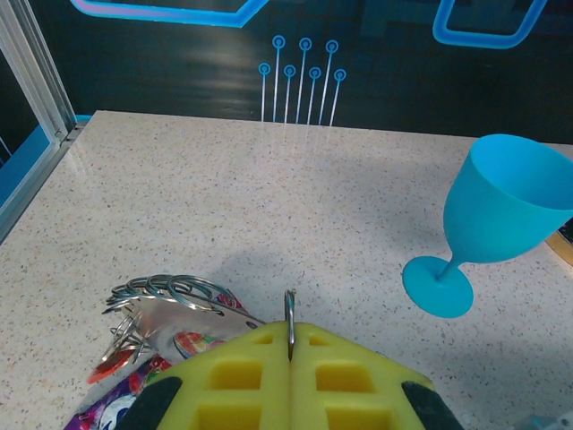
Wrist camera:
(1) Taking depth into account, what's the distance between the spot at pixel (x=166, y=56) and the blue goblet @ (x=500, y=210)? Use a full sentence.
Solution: The straight-line distance between the spot at pixel (x=166, y=56) and the blue goblet @ (x=500, y=210) is 18.3 inches.
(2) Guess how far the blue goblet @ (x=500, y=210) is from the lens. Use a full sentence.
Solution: The distance between the lens and the blue goblet @ (x=500, y=210) is 9.4 inches.
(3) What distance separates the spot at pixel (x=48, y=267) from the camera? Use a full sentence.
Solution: Relative to the camera, the spot at pixel (x=48, y=267) sits at a depth of 14.0 inches.
